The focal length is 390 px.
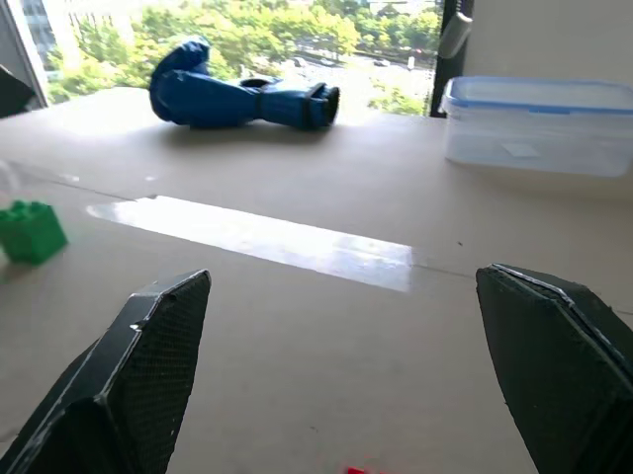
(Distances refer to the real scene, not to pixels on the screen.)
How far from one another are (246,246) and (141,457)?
252 mm

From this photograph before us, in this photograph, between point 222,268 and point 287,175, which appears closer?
point 222,268

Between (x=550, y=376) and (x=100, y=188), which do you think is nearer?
(x=550, y=376)

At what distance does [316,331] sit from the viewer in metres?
0.231

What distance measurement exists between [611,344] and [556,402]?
0.051ft

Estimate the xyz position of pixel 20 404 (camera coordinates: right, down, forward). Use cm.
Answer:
(-14.7, 8.5, 19.6)

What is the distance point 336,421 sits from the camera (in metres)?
0.183

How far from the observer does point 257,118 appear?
57.6 cm

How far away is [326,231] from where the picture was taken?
32.6 cm

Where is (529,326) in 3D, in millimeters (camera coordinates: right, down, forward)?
(43, 18, 77)

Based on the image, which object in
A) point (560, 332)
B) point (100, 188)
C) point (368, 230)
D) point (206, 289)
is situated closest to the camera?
point (560, 332)

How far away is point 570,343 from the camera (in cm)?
6.6

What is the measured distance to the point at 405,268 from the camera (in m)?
0.280

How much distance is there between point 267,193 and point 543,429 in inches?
13.30

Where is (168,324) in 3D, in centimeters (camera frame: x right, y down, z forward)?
(-2.7, 1.7, 7.5)

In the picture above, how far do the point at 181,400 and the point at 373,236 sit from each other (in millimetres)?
252

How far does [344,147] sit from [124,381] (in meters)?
0.455

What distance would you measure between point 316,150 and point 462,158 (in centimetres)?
17.1

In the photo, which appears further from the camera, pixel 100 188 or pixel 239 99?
pixel 239 99

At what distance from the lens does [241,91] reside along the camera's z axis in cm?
56.0

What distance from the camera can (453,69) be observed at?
762mm

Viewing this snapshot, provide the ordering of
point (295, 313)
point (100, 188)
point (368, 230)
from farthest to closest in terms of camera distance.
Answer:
point (100, 188) > point (368, 230) > point (295, 313)

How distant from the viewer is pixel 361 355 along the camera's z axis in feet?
0.705
